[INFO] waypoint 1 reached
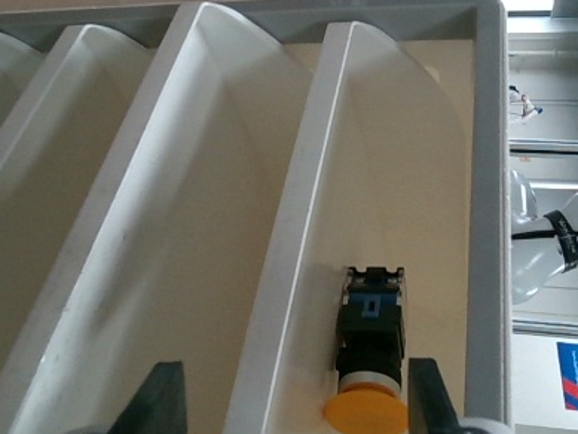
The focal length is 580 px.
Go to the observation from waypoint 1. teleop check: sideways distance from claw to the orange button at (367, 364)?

2.3 cm to the right

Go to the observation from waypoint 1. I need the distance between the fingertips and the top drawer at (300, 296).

3.3 cm

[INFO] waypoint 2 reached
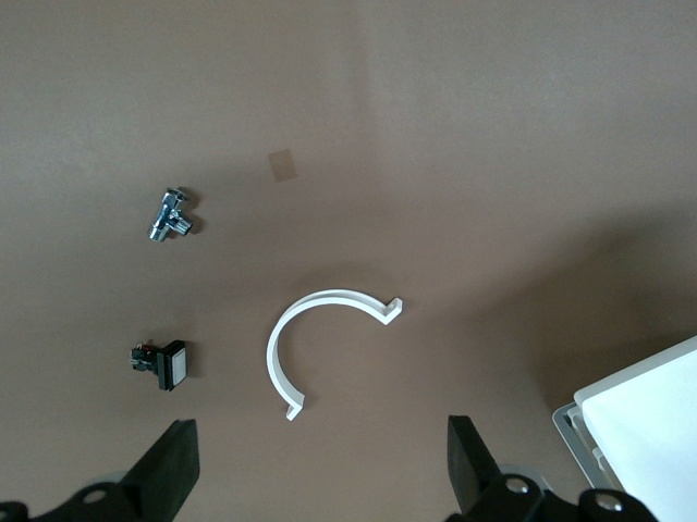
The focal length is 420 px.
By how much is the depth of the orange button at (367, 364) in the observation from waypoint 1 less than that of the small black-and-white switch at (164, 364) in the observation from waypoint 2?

25.2 cm

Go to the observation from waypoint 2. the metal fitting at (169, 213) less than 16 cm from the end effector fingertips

No

